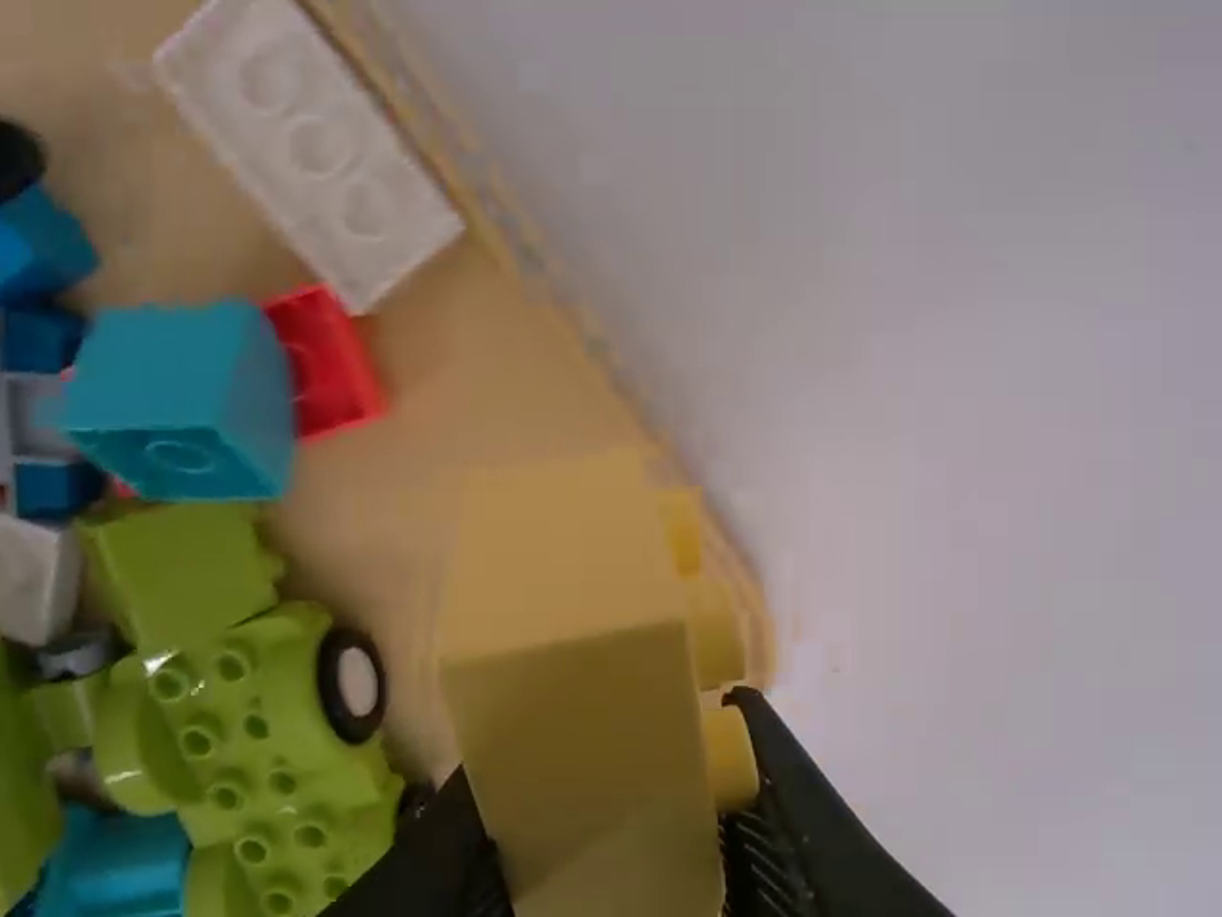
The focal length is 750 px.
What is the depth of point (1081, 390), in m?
0.177
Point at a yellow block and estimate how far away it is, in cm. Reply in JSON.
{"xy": [583, 717], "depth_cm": 5.5}
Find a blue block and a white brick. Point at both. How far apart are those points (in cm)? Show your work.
Blue block: at (182, 402), depth: about 13.7 cm
White brick: at (316, 155), depth: about 15.5 cm
Gap across the image: about 5.6 cm
Depth gap = 15.5 - 13.7 = 1.8 cm
Straight-line distance = sqrt(gap across the image^2 + depth gap^2) = sqrt(5.6^2 + 1.8^2) = 5.9 cm
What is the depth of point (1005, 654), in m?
0.193
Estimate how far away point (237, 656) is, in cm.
16.8
